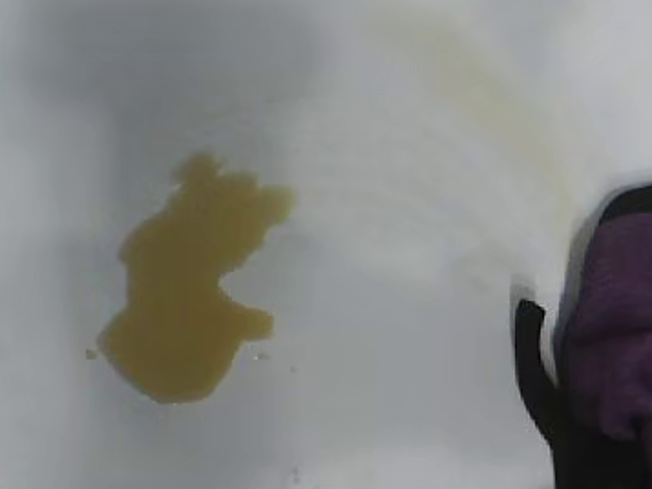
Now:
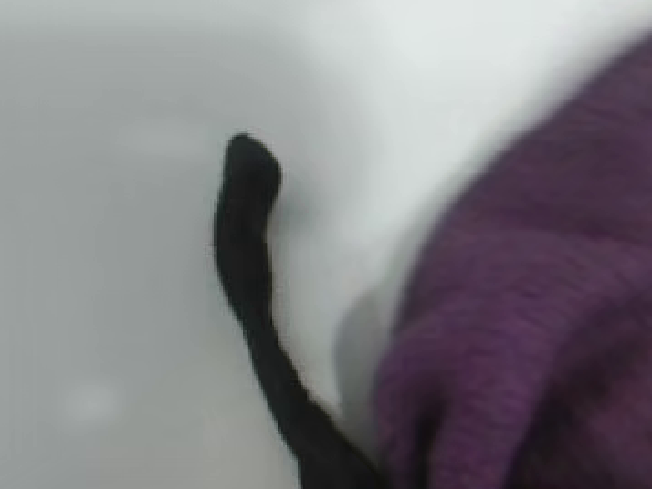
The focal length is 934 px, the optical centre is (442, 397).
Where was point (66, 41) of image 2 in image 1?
out of view
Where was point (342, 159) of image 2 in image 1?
out of view
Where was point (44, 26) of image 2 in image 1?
out of view
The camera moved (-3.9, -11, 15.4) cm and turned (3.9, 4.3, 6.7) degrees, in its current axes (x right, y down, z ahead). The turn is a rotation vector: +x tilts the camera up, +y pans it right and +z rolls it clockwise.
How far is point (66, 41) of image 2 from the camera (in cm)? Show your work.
Same point in image 1: out of view, so can't triangulate
Depth by eye ≈ 14.8 cm
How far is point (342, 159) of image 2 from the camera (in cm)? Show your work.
Same point in image 1: out of view, so can't triangulate
Depth by eye ≈ 14.2 cm
